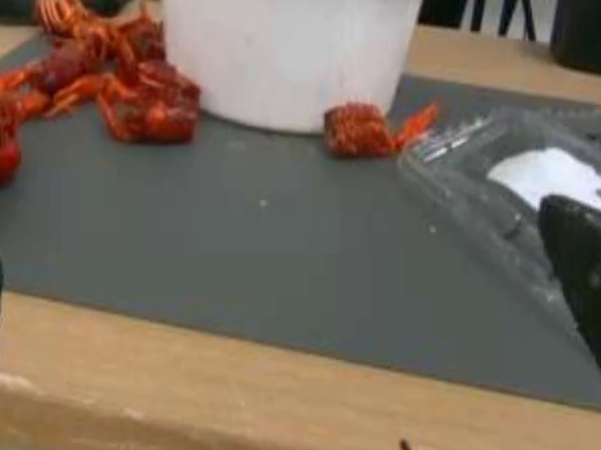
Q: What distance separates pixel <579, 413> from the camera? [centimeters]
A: 28.4 cm
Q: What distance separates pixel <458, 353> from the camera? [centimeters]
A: 30.2 cm
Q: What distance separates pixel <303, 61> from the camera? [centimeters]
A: 44.8 cm
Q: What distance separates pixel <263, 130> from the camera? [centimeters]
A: 47.5 cm
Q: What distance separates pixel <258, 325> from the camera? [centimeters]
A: 29.4 cm
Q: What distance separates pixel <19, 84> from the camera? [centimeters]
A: 42.9 cm
